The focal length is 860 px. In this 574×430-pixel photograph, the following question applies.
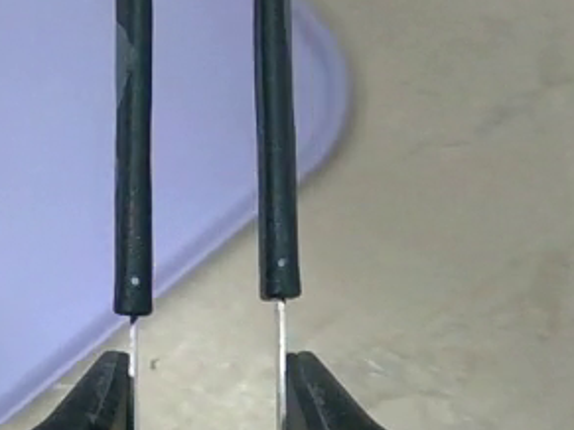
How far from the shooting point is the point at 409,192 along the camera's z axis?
1.070 feet

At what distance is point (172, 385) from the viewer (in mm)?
335

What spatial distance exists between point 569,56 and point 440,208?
0.070 meters

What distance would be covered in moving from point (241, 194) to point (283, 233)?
18.7 centimetres

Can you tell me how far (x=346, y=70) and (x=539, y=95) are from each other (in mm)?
71

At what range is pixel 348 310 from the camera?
33.2 cm

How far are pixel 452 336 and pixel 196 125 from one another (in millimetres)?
127

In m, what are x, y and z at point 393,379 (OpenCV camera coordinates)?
(0.041, 0.065, 0.337)

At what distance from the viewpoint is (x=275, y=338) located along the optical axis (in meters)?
0.331

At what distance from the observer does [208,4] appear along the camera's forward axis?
12.24 inches

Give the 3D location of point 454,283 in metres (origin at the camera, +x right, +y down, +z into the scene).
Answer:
(0.063, 0.026, 0.332)

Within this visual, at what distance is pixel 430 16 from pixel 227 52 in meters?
0.074

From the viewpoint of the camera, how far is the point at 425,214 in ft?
1.075

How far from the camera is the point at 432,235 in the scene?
32.9cm

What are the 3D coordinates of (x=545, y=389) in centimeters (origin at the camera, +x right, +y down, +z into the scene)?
(10.0, 6.9, 33.9)

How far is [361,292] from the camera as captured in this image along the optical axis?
33.1 centimetres

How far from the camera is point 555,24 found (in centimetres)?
31.9
